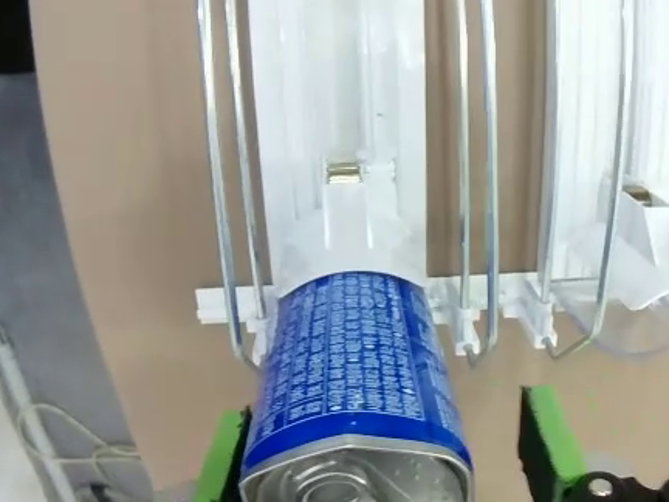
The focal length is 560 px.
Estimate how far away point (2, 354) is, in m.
1.243
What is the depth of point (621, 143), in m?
0.213
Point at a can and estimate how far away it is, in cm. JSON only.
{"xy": [355, 471], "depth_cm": 10.2}
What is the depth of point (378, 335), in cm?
13.1
